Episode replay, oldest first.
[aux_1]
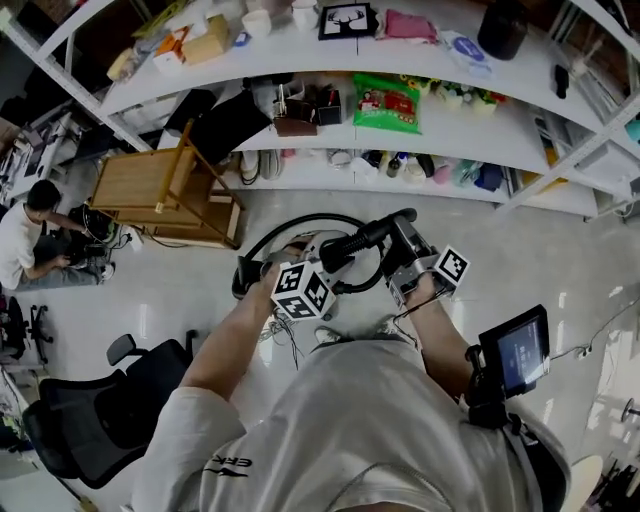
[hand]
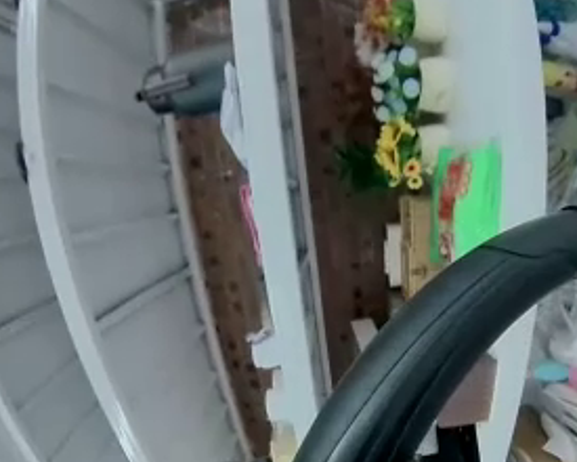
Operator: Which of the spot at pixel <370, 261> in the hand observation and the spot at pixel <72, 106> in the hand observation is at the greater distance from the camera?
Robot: The spot at pixel <370, 261> in the hand observation sits farther back.
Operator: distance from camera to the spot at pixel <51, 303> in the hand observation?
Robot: That's 93.7 cm.
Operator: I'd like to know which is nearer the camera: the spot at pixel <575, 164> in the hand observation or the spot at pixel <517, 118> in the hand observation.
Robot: The spot at pixel <517, 118> in the hand observation is the nearer one.
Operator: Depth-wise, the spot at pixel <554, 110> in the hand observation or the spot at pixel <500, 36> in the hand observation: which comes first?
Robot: It looks like the spot at pixel <500, 36> in the hand observation is nearer.
